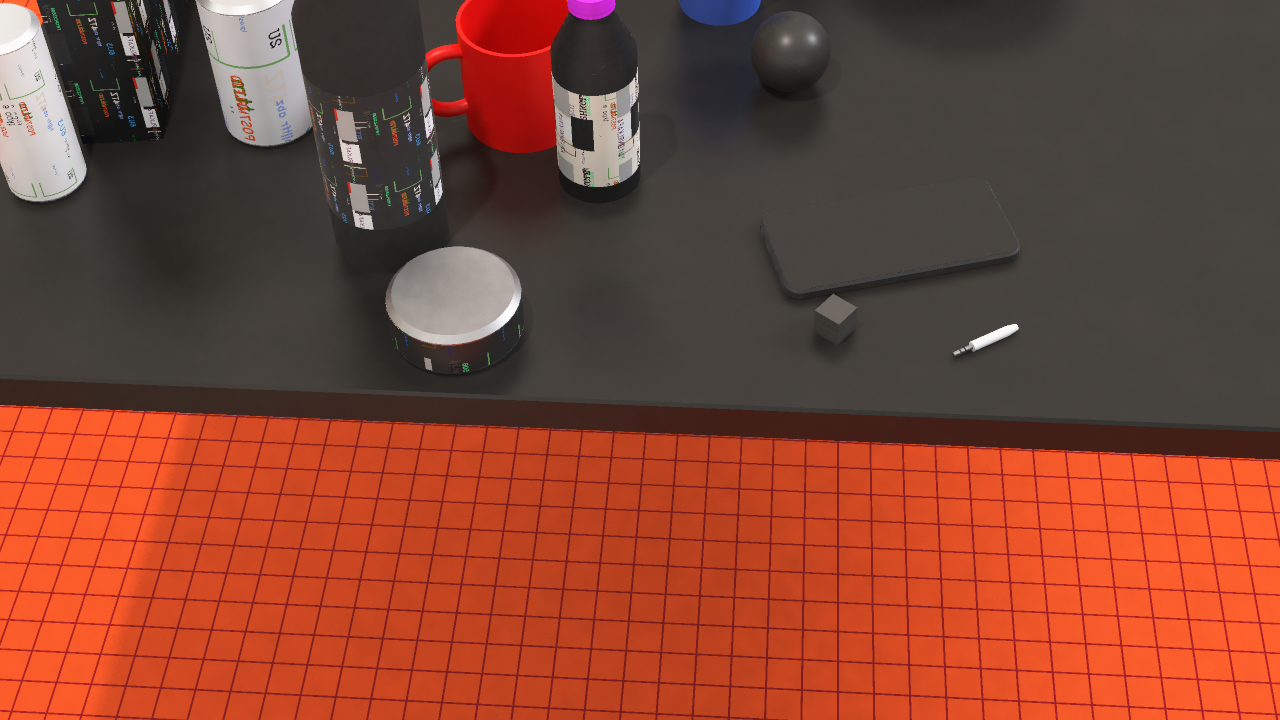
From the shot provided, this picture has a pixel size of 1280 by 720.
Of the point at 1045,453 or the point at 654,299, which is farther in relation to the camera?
the point at 1045,453

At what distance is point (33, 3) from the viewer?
98.53 inches

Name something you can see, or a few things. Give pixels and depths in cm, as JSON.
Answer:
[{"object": "bottle", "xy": [596, 103], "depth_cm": 119.4}, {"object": "mug", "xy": [505, 82], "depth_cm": 124.9}]

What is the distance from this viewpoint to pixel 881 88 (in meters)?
1.33

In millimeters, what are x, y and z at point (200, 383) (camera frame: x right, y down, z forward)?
(-274, 15, 1158)

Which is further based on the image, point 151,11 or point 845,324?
point 151,11

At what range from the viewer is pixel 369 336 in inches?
46.52

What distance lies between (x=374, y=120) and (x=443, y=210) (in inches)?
4.45

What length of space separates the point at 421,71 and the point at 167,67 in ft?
0.98

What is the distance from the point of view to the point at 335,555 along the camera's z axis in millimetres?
1881

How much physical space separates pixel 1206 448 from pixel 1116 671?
0.69 m

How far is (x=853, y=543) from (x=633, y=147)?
750 millimetres

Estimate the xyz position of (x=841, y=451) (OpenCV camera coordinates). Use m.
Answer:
(0.212, 0.096, 1.958)

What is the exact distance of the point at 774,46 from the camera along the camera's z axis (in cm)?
129.4

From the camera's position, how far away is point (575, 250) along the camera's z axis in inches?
48.41

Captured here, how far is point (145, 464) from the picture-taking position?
1.97 meters

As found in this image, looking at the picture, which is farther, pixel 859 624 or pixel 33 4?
pixel 33 4

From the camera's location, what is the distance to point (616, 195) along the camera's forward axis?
4.127 feet
